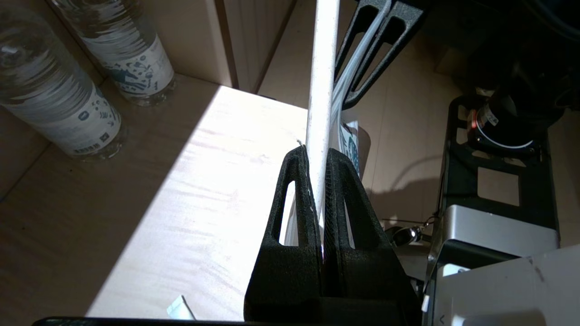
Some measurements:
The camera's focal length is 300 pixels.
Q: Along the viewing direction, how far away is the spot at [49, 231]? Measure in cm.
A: 29.5
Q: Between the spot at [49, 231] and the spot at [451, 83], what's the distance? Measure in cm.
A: 159.3
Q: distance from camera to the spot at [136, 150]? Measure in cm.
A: 34.1
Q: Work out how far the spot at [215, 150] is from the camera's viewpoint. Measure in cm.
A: 34.3
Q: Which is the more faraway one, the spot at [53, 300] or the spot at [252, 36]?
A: spot at [252, 36]
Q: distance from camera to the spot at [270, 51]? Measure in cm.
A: 149.6
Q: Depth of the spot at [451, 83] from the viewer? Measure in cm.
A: 141.7
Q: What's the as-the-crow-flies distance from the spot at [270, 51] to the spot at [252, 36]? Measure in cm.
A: 34.9
